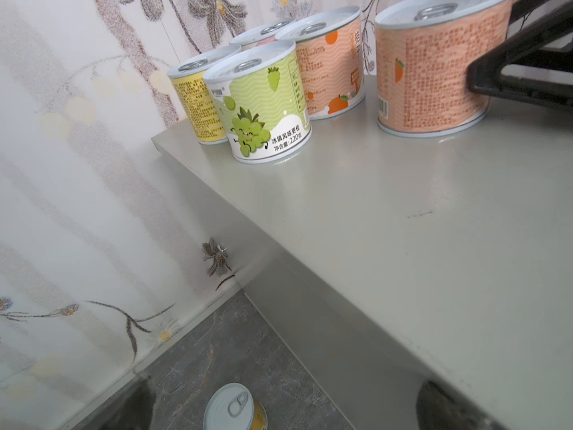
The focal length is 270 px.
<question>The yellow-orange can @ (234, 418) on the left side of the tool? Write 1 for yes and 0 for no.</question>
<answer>1</answer>
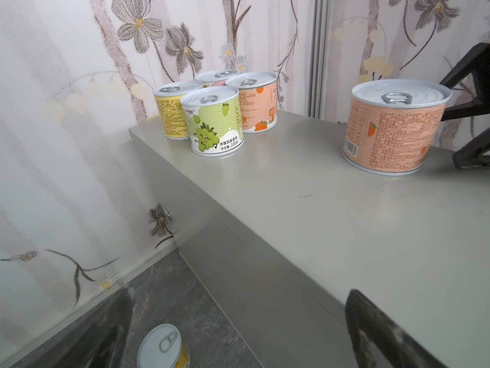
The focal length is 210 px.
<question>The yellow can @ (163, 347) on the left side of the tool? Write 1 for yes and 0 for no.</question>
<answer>1</answer>
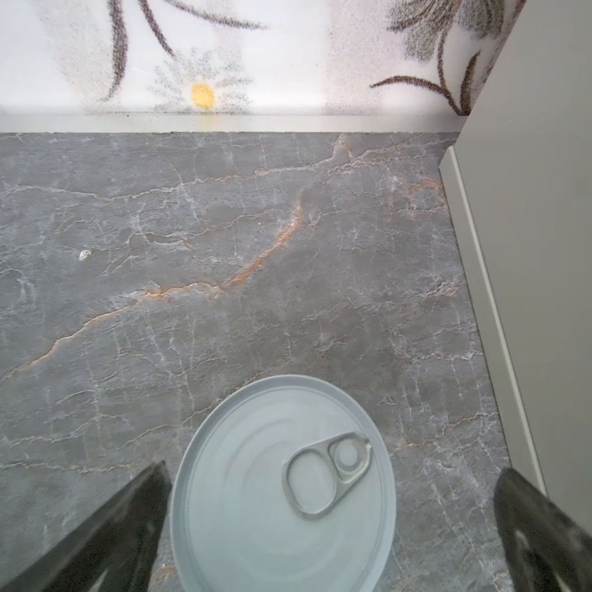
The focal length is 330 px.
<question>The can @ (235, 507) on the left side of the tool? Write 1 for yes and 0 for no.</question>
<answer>1</answer>
